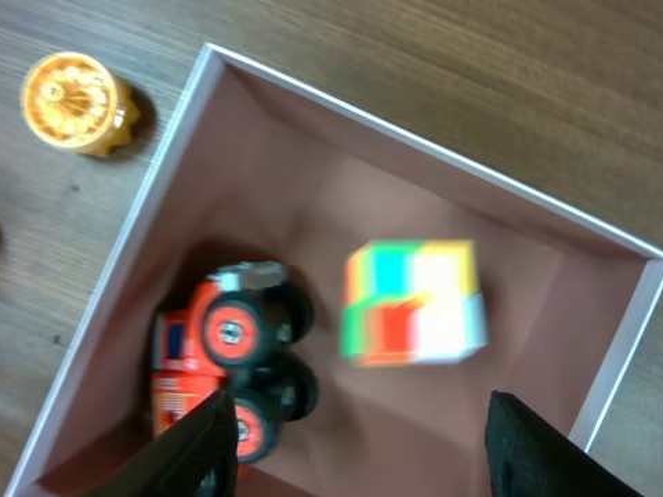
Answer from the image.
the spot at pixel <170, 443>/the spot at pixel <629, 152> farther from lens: The spot at pixel <629, 152>
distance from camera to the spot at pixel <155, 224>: 18 centimetres
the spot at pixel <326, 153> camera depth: 26 centimetres
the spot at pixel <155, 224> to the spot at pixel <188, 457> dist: 13 centimetres
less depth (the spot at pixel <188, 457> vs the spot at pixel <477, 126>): The spot at pixel <188, 457>
